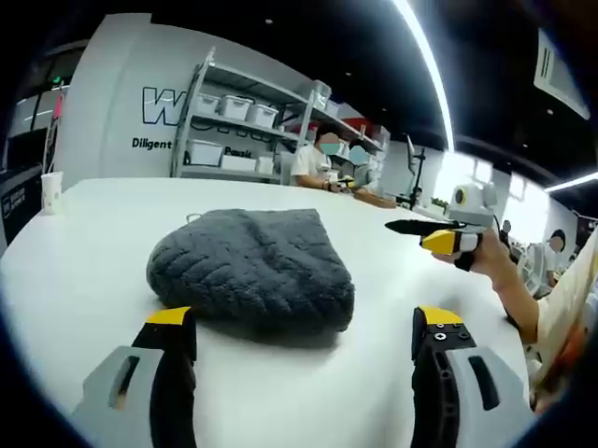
extra camera distance the point at (205, 177) compared to the point at (251, 366) (cm) ... 220
depth to the point at (151, 233) (cm) ... 25
the point at (175, 290) distance from viewpoint (cm) ... 13
the point at (276, 172)–the point at (438, 152) distance (cm) ... 477
the point at (258, 108) range from camera (cm) ... 192
